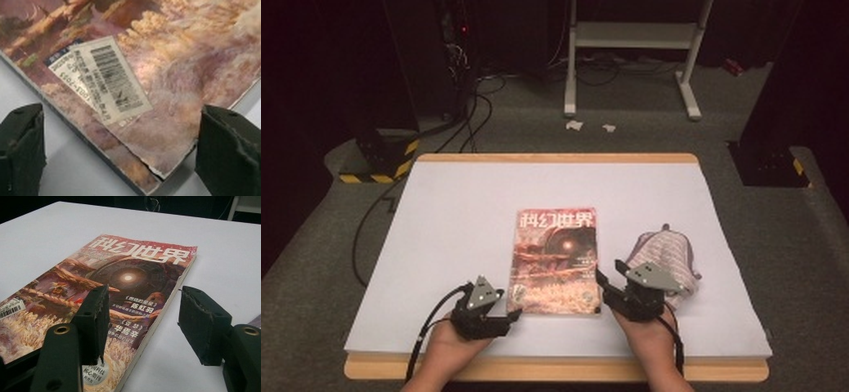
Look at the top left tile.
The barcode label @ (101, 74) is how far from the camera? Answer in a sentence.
I'd say 4.9 inches.
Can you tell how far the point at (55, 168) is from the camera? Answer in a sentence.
That's 4.1 inches.
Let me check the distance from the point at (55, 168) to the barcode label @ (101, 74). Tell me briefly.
About 1.6 inches.
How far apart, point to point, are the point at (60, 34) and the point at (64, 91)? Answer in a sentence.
It comes to 1.2 inches.
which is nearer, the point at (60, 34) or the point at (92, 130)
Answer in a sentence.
The point at (92, 130) is nearer.
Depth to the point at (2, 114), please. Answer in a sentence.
I'd estimate 4.5 inches.
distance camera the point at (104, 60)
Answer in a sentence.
I'd estimate 5.0 inches.
